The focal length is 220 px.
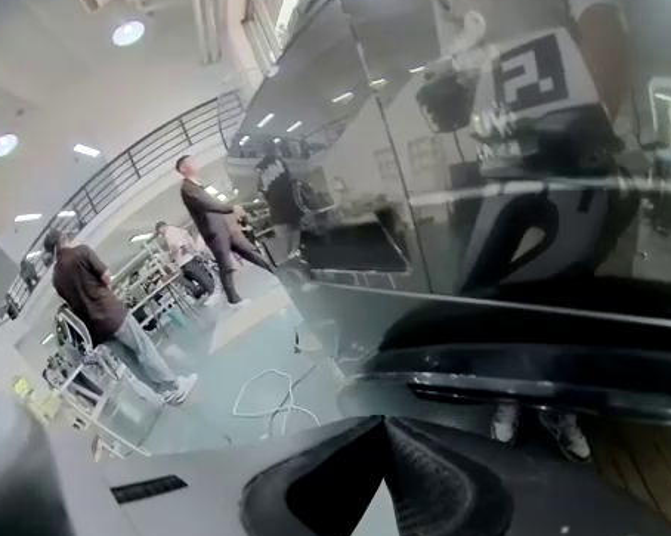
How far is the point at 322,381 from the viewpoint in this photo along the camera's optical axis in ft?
3.470

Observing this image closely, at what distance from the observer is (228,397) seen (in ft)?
4.167

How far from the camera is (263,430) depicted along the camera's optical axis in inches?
36.23

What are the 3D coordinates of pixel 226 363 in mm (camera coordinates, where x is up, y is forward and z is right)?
(-739, 1673, -909)

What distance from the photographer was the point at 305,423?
0.869 m

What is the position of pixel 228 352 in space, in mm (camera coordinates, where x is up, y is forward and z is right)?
(-702, 1843, -967)

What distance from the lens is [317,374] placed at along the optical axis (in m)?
1.125

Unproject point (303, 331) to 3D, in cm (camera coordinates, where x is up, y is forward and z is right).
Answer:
(-28.5, 100.0, -15.1)

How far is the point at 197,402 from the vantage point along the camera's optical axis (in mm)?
1379

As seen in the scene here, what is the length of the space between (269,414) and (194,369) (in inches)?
51.25

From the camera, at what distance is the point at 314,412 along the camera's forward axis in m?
0.901

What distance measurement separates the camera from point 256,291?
9.996 feet

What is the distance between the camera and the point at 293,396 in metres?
1.051
